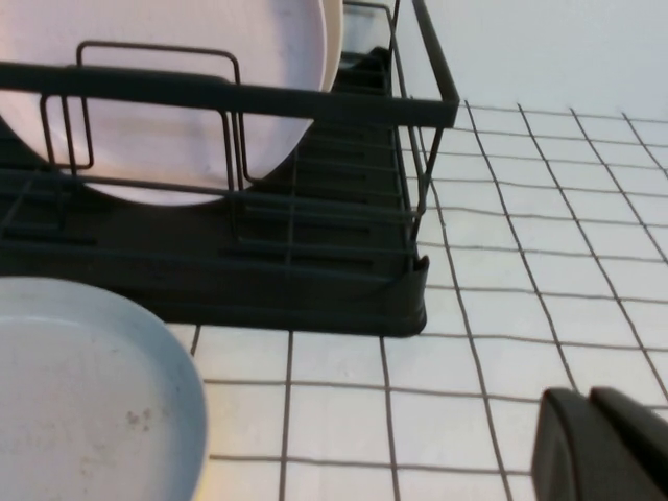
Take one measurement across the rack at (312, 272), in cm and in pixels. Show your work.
Actual span ~ 16.1 cm
Opposite edges: (229, 53), (229, 324)
Span in pixels = 324 - 53 = 271 px
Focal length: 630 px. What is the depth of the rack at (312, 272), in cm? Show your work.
Distance from the camera = focal length * actual span / span in pixels = 630 * 16.1 / 271 = 37.4 cm
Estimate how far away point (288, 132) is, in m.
0.408
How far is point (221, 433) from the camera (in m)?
0.305
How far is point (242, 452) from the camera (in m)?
0.299
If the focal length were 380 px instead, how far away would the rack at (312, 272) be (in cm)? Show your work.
Distance from the camera = focal length * actual span / span in pixels = 380 * 16.1 / 271 = 22.6 cm
